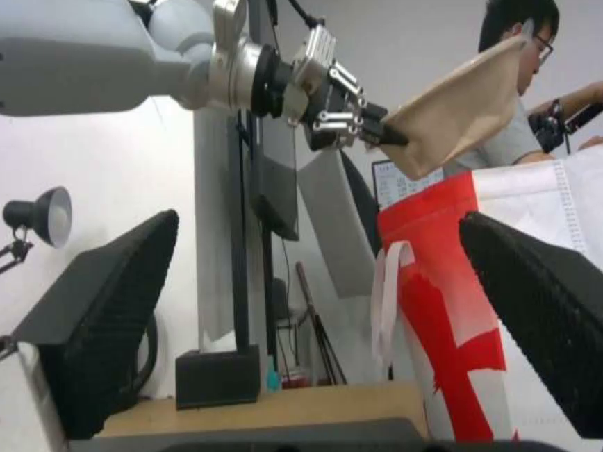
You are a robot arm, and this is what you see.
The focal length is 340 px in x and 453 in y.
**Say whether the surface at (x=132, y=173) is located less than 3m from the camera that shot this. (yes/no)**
Yes.

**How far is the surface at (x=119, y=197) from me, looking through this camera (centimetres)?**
104.9cm.

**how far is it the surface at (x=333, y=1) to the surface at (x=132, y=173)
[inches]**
130.7in.

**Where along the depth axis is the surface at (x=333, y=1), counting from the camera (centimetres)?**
372.4cm.

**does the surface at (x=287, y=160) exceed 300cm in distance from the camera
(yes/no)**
No.

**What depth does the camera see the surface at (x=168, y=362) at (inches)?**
38.0in.

